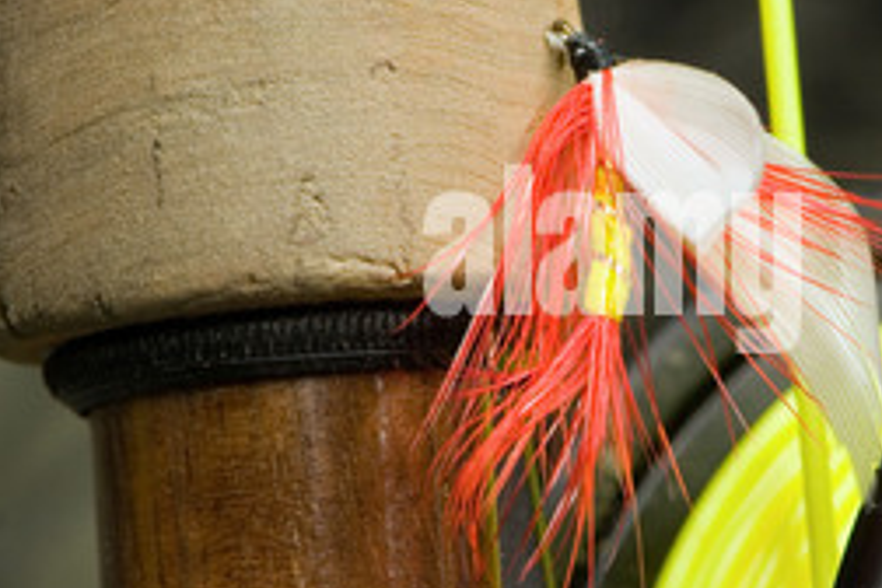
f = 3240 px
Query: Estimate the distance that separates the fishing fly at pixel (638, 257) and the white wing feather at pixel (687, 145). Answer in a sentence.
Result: They're about 0.9 cm apart.
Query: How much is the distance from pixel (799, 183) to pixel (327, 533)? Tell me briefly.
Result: Approximately 2.5 cm.
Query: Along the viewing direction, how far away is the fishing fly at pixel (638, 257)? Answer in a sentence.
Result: The camera is 14.7 cm from the fishing fly at pixel (638, 257).
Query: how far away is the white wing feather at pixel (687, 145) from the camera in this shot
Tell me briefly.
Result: 13.9 cm or so.
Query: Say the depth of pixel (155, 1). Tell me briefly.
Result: Roughly 13.7 cm from the viewpoint.
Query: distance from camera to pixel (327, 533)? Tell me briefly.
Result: Around 13.8 cm.
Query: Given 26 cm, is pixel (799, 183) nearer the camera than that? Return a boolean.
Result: true
